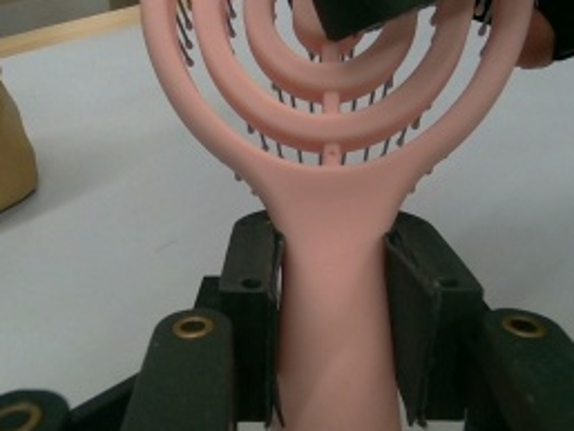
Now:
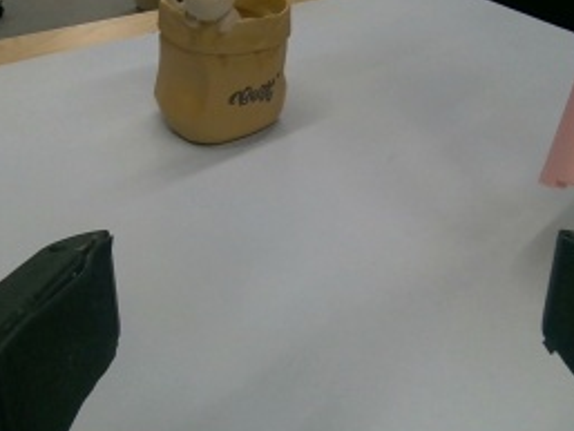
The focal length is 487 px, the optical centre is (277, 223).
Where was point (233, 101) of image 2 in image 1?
out of view
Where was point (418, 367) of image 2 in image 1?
out of view
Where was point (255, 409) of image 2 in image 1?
out of view
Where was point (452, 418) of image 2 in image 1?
out of view
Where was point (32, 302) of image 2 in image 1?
on the gripper
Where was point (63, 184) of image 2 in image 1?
out of view
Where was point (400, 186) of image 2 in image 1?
[157, 295]
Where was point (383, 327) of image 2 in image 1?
out of view
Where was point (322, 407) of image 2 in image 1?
out of view
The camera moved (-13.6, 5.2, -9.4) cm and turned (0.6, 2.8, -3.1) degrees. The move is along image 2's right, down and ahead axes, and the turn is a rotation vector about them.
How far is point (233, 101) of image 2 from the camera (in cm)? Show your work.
In image 1: out of view, so can't triangulate
Estimated depth ≈ 28.8 cm
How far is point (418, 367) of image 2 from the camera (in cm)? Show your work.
In image 1: out of view, so can't triangulate
Estimated depth ≈ 20.4 cm
